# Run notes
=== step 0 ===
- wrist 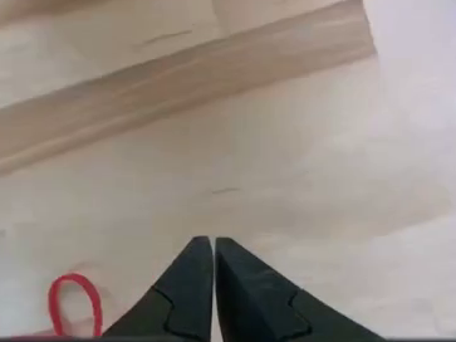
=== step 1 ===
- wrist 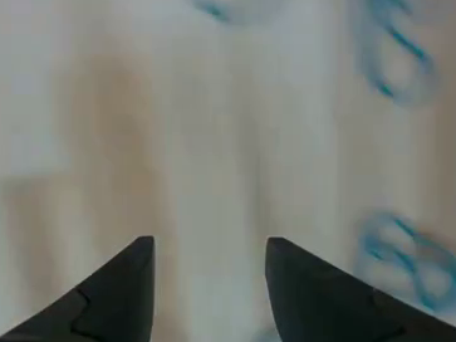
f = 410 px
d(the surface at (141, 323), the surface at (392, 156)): 18.4 centimeters.
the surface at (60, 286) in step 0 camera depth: 15.1 centimeters.
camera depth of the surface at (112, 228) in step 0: 15.2 centimeters.
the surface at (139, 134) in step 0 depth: 15.1 centimeters.
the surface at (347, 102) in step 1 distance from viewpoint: 21.6 centimeters.
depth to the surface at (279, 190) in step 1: 22.1 centimeters.
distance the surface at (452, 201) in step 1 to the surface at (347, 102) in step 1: 8.6 centimeters.
